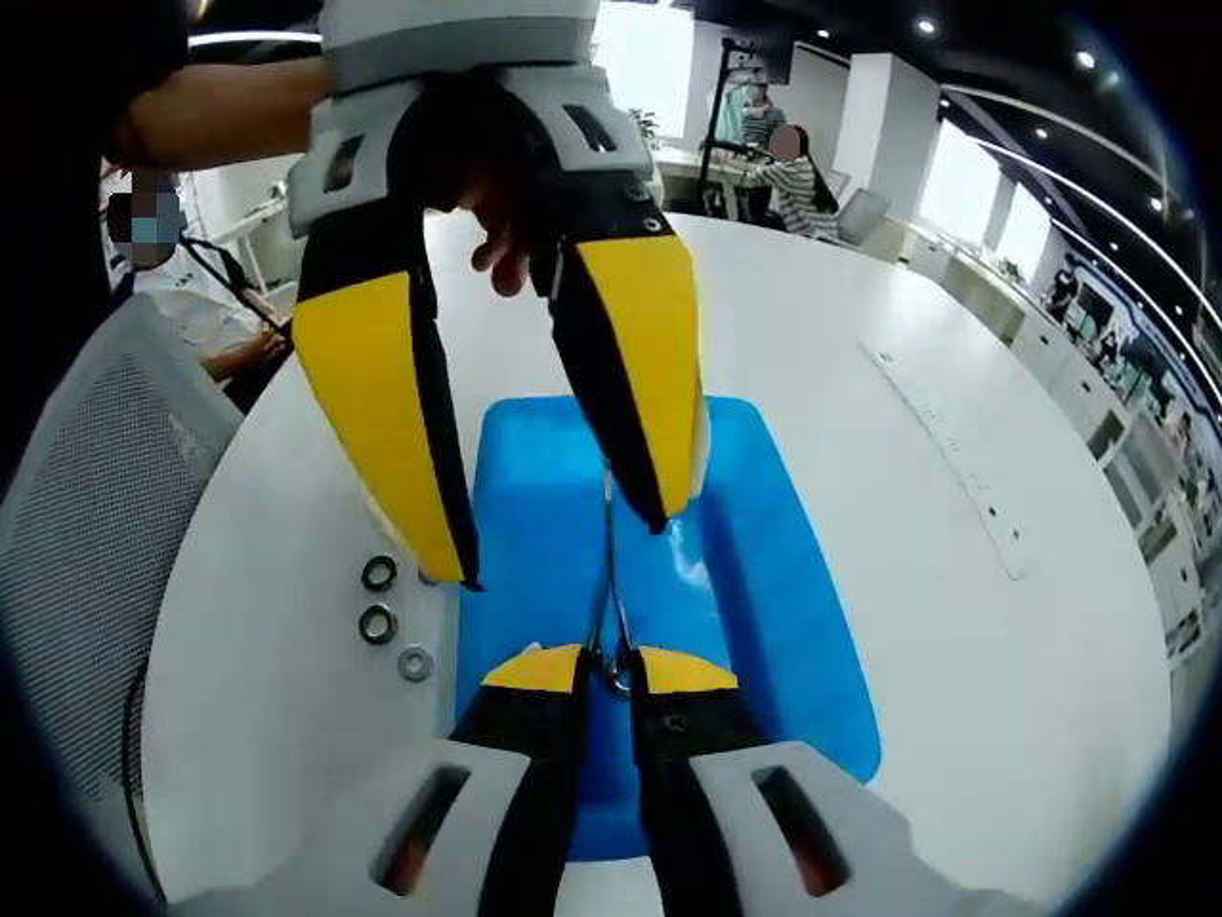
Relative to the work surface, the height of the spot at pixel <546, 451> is 2.8 centimetres.
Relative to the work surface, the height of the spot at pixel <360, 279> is 14.2 centimetres.
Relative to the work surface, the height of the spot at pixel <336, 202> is 15.5 centimetres.
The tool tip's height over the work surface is 3.0 centimetres.
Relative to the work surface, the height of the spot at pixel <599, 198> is 14.9 centimetres.
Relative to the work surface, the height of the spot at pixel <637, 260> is 14.1 centimetres.
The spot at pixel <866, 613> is 0.0 centimetres above the work surface.
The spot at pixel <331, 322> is 13.7 centimetres above the work surface.
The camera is 16.4 centimetres above the work surface.
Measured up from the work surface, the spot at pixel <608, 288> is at 13.7 centimetres.
